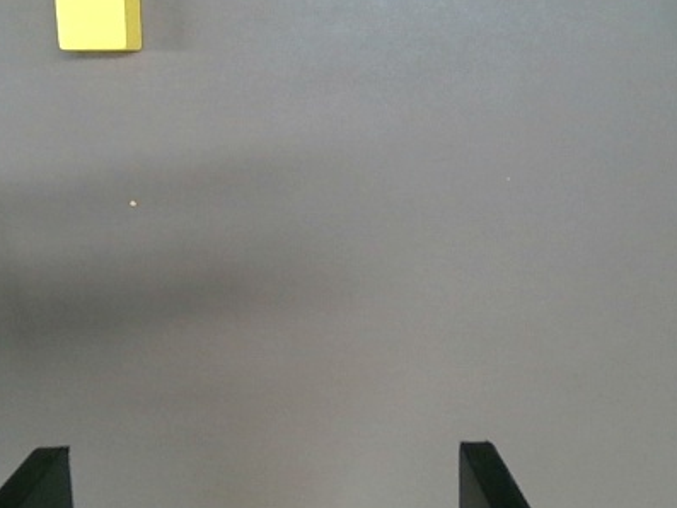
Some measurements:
I'd like the distance from the camera to the yellow block. Use meters. No need to be exact.
0.45 m.
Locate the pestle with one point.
No pestle in view.
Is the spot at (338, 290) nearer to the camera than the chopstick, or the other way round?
Not in this picture.
